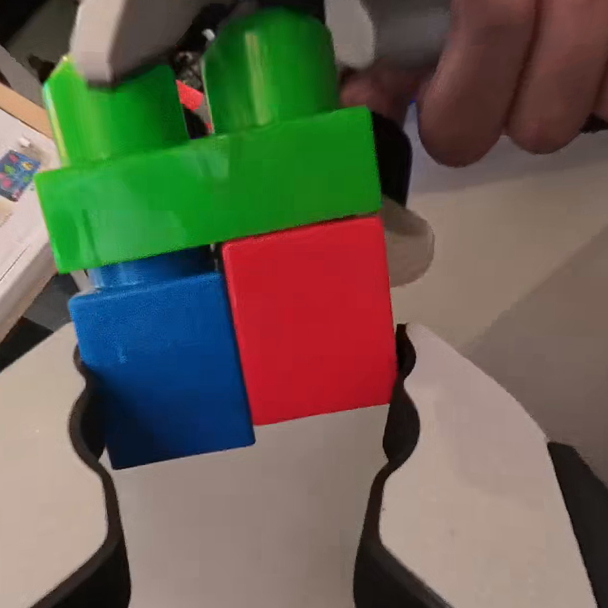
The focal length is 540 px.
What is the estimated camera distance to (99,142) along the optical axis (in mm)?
101

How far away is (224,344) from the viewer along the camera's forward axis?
107mm

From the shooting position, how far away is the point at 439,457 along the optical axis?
0.086 m

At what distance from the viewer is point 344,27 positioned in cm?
16.3

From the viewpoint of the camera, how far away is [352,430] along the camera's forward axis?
25.7cm

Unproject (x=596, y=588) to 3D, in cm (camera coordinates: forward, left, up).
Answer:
(6.7, -3.5, -3.6)

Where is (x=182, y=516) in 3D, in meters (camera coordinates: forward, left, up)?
(0.296, 0.072, -0.126)

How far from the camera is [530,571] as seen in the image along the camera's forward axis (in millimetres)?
68

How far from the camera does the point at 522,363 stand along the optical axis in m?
0.223

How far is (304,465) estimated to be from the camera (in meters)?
0.261

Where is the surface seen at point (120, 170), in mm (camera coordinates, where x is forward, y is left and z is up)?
(99, 34, 24)

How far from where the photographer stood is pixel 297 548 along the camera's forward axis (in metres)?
0.228
